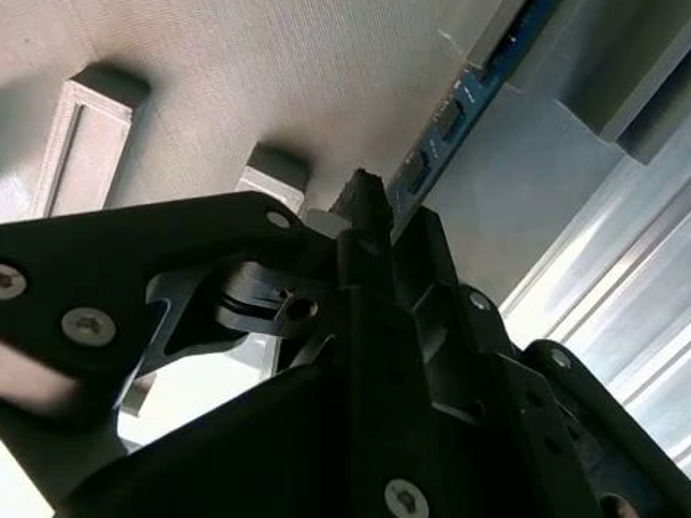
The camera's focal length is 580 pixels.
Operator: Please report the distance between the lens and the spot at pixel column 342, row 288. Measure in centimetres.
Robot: Roughly 10.6 cm from the viewpoint.
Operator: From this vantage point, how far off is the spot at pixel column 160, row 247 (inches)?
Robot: It's 3.7 in away.
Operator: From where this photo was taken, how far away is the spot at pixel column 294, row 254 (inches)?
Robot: Depth: 4.5 in.
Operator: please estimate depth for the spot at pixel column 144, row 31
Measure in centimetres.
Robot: The spot at pixel column 144, row 31 sits about 14.3 cm away.
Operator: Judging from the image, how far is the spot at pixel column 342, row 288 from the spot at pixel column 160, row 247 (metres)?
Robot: Somewhere around 0.032 m.
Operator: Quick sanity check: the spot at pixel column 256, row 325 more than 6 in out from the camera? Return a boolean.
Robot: False
